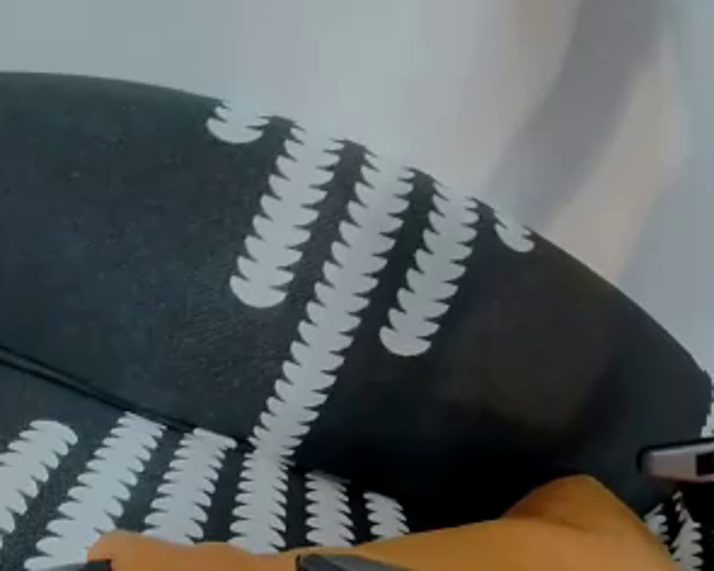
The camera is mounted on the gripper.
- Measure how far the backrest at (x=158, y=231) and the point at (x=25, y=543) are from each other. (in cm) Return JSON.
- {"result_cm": 26.1}
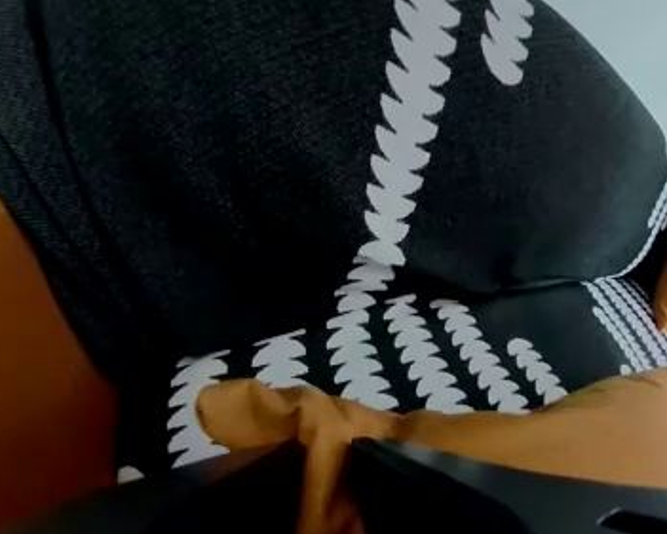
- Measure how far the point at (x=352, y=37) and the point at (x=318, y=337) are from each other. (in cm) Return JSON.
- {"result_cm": 22.2}
